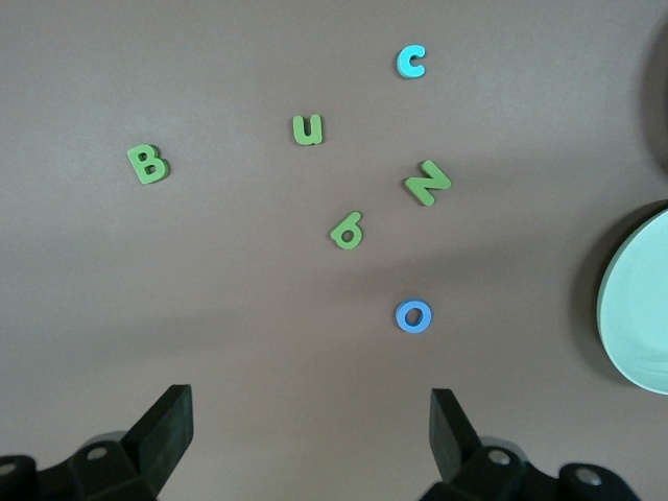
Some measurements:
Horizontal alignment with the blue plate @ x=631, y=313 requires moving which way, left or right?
Compared with the jaws, the blue plate @ x=631, y=313 is off to the right.

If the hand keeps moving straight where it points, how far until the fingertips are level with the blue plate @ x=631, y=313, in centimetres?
For the fingertips to be even with the blue plate @ x=631, y=313, the arm must advance 23 cm.

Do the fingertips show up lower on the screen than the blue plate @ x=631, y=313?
Yes.

